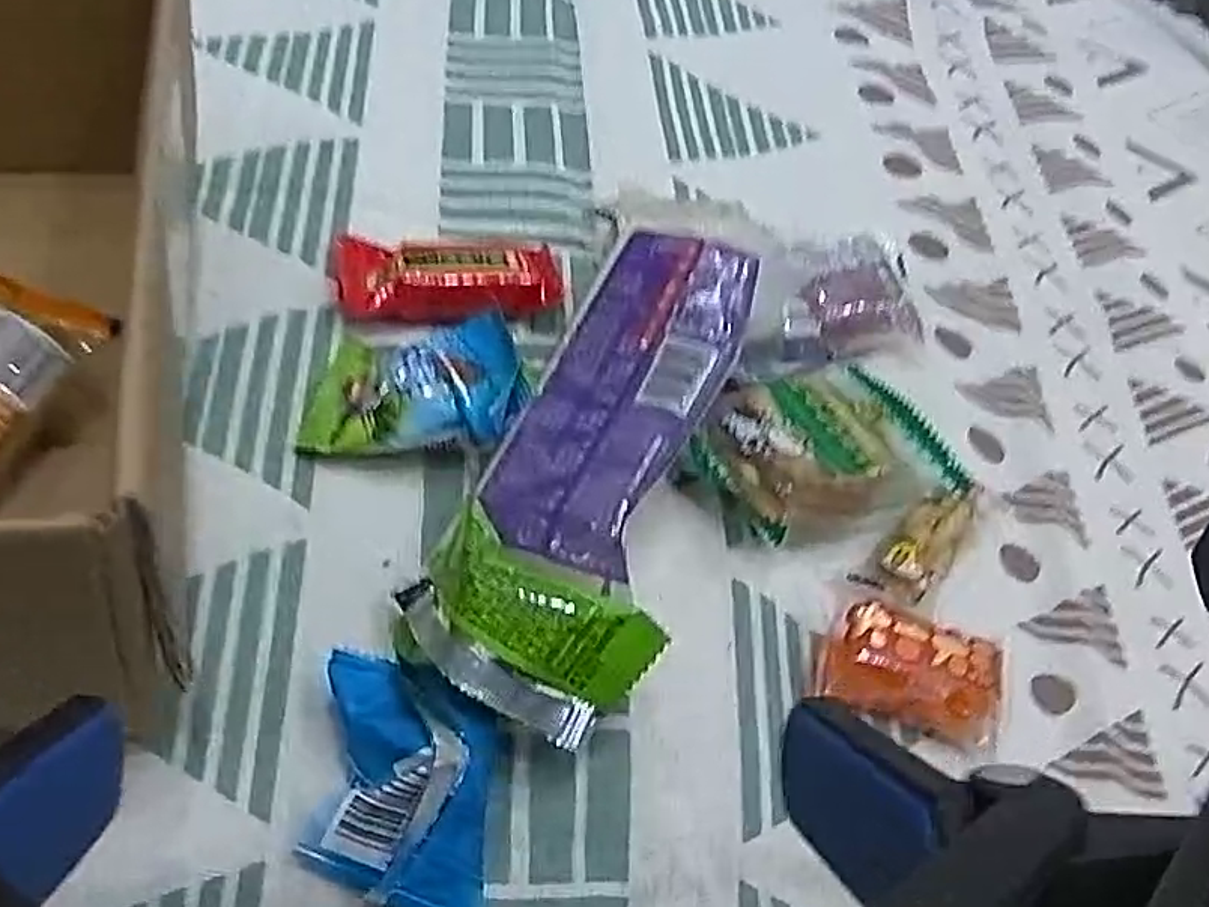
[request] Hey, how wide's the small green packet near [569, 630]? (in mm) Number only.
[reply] 26
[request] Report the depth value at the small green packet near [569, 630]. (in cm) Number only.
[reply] 24.5
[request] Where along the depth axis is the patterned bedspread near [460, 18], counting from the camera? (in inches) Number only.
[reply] 17.7
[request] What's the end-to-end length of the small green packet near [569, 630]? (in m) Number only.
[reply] 0.056
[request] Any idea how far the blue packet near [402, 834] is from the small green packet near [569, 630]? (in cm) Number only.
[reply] 5.8
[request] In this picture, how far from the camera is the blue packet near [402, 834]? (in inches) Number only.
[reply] 9.0
